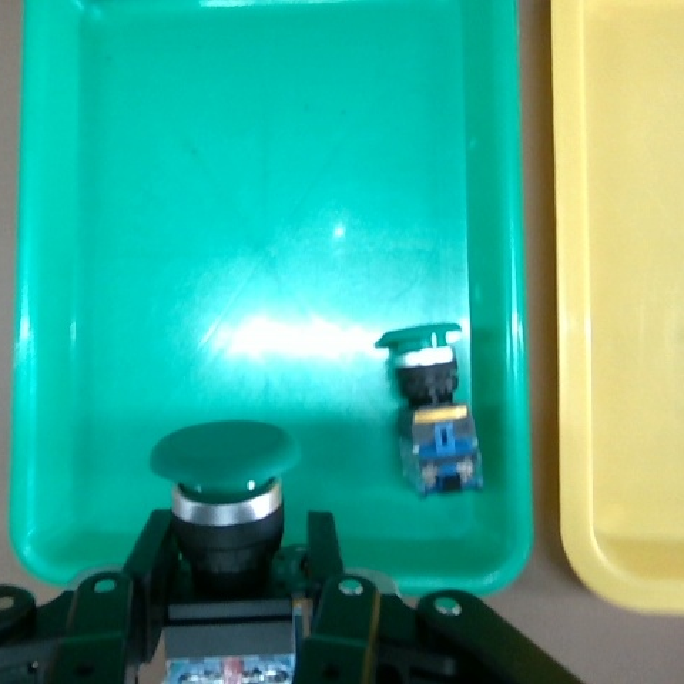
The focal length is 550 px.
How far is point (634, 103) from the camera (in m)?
0.283
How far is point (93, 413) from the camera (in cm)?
29.6
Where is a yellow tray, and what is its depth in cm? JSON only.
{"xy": [649, 285], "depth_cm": 27.7}
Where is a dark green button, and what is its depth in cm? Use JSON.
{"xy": [224, 478], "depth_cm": 12.8}
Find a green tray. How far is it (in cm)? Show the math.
Position in the image: (251, 171)
Opposite edges: (16, 298), (525, 298)
Span in the image = 525 − 16 = 509 px
True span ≈ 24.9 cm
Depth = focal length × true span / span in the image = 550 × 24.9 / 509 = 26.9 cm
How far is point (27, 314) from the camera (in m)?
0.277
